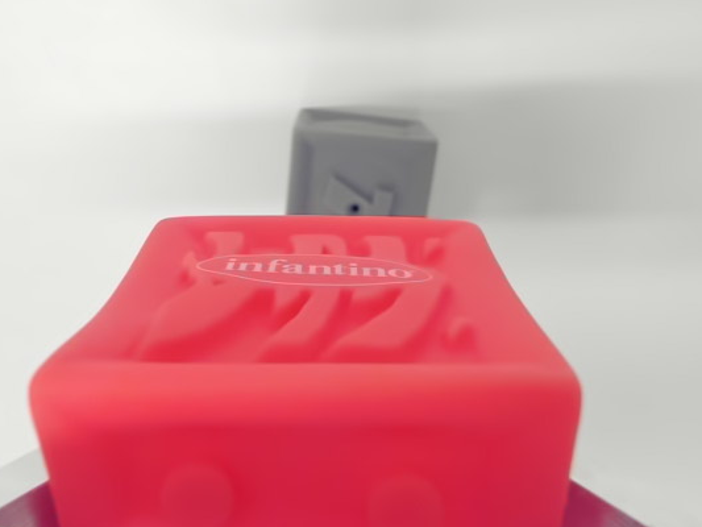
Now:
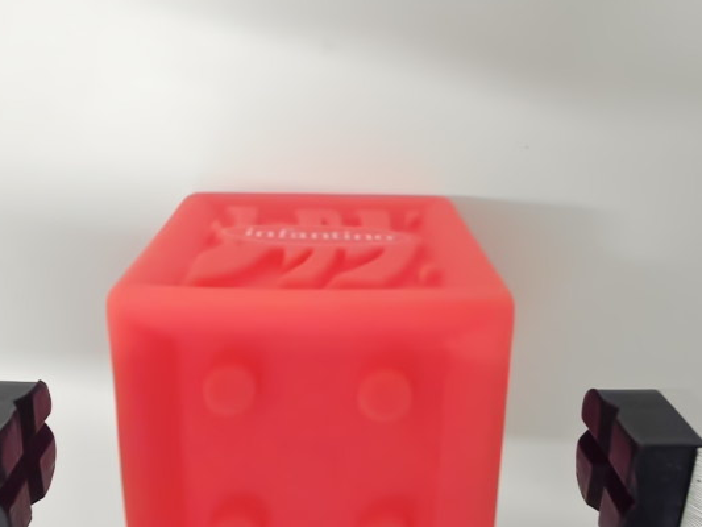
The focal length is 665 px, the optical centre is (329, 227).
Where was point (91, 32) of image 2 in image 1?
out of view
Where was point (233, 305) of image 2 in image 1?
moved
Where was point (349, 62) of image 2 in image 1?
out of view
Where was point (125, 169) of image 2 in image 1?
out of view
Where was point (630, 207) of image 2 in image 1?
out of view
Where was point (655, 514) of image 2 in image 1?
out of view
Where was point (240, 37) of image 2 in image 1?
out of view
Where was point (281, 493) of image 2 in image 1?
out of view
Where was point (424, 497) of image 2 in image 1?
out of view
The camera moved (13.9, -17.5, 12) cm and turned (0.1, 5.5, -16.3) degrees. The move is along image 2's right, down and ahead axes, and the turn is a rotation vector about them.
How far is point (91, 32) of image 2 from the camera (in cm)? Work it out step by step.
In image 1: out of view, so can't triangulate
Depth ~ 12.7 cm
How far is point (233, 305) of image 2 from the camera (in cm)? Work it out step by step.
In image 1: it moved, so can't triangulate
Depth ~ 8.9 cm
